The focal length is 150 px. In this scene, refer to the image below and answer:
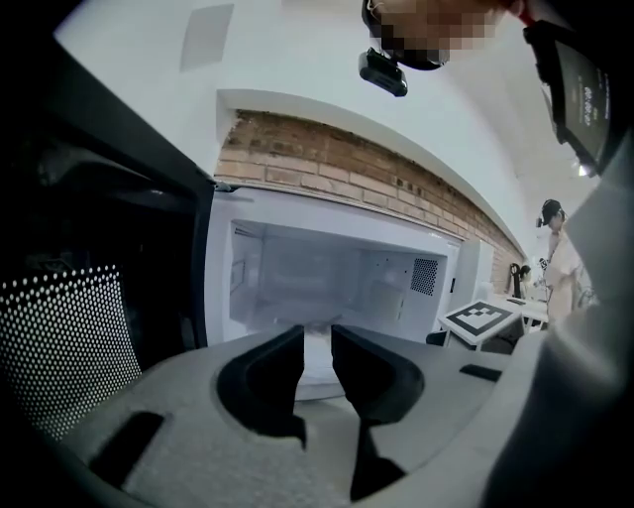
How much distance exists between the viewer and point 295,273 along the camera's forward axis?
0.409 metres

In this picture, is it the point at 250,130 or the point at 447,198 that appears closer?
the point at 250,130

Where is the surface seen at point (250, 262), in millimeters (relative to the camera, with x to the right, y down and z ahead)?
(-155, 20, 329)

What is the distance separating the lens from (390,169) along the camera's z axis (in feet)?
1.867

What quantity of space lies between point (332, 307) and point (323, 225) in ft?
1.101

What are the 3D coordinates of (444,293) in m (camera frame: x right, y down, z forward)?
(0.195, 0.060, 0.184)

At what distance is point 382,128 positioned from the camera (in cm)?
40.8

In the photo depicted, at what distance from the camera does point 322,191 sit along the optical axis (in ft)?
1.654

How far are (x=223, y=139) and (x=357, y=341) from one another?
2.159 feet

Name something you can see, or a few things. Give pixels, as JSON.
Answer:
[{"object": "door", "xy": [69, 368]}]

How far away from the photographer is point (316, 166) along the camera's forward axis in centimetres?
49.3

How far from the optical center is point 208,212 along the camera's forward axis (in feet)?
0.322

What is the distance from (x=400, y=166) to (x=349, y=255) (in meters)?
0.526

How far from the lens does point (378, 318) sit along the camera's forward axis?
0.313m

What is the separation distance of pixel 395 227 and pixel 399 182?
1.956ft

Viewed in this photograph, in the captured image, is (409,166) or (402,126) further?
(409,166)

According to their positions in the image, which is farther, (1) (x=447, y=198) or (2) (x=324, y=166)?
(1) (x=447, y=198)

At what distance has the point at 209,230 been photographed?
11.0 centimetres
